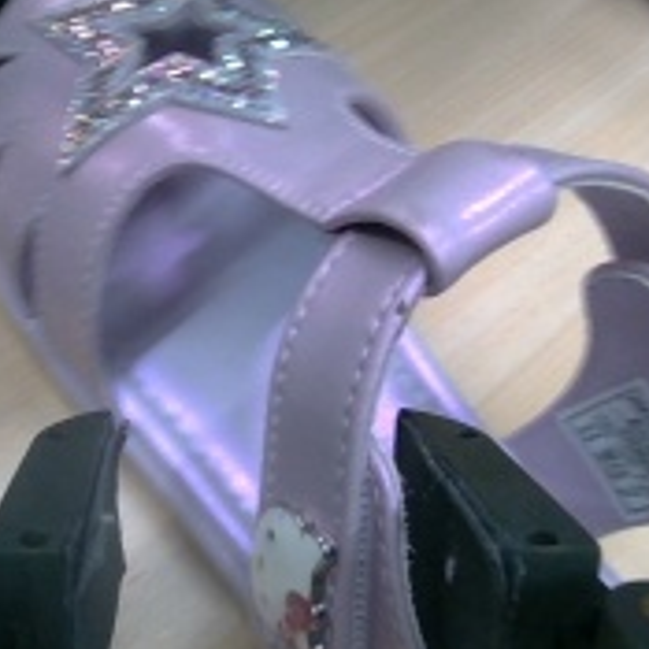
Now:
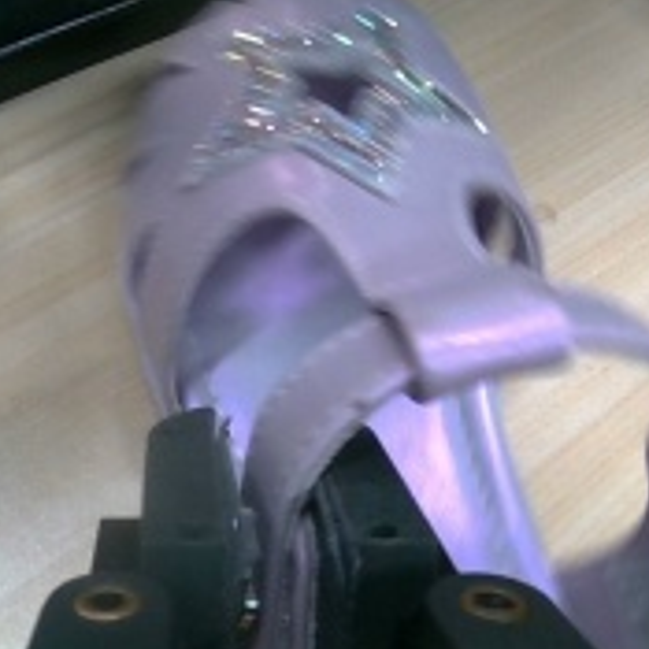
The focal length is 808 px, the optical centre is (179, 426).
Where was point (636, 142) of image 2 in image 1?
[549, 86]
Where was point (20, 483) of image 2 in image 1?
out of view
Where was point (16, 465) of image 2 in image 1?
out of view
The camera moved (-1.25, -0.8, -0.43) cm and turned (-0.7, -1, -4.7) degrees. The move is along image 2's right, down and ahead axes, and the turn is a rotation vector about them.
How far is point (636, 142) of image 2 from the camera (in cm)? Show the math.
Match in image 1: (549, 86)
Lens distortion: small
Corrected for the turn = (549, 86) rotated by (0.7, 1, 4.7) degrees = (596, 104)
Parallax in x = 596 - 636 = -40 px
Pixels from centre = 596 - 179 = 417 px
Depth = (focal length * move right - pixels from centre * move ahead) / parallax = (808 * (-1.25) - 417 * (-0.43)) / (-40) = (-1010 - (-179.31)) / (-40) = -830.69 / (-40) = 20.8 cm
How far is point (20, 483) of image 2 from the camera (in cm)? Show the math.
Match in image 1: out of view, so can't triangulate
Depth by eye: about 14.5 cm
